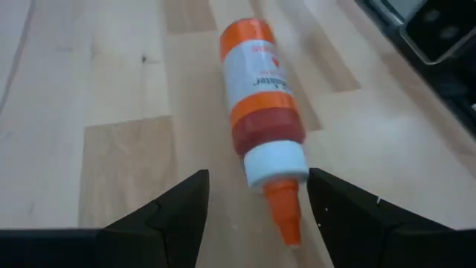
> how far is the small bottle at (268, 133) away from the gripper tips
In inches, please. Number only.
0.9
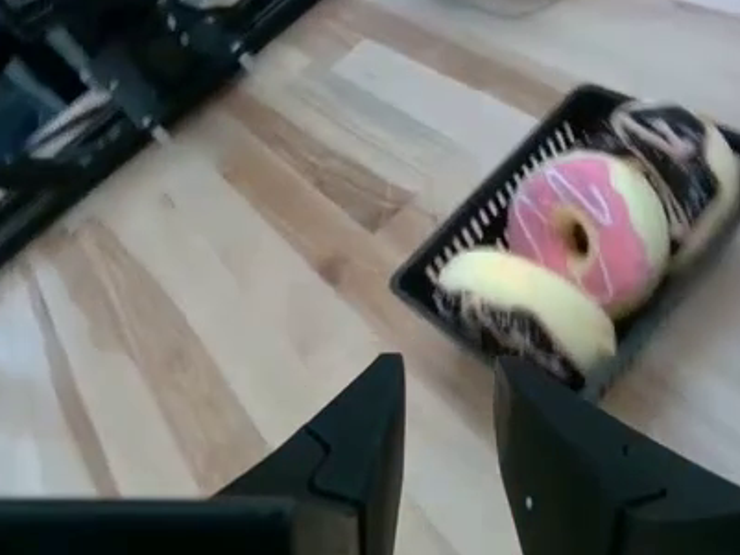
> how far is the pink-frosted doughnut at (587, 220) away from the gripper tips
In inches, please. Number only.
7.2
